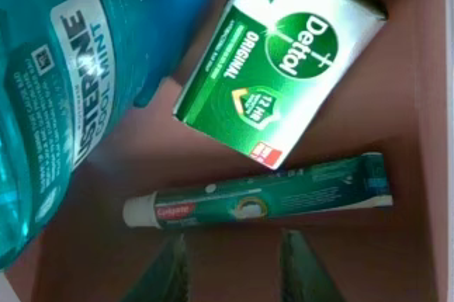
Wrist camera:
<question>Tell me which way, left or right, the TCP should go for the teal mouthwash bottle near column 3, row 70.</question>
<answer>left</answer>
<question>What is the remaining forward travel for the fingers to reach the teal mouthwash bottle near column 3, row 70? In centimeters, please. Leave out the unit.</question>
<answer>2</answer>
